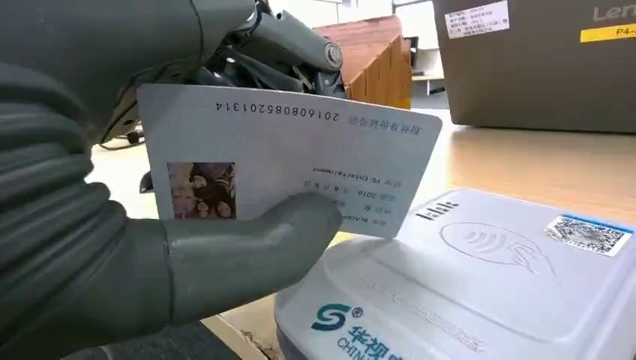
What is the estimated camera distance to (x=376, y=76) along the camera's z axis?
0.899ft

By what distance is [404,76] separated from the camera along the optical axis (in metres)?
0.336

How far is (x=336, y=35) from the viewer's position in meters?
0.372

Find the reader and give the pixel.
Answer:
(495, 278)

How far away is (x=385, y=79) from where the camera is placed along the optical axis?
0.954ft

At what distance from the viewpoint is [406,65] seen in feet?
1.106

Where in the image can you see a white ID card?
[285,160]
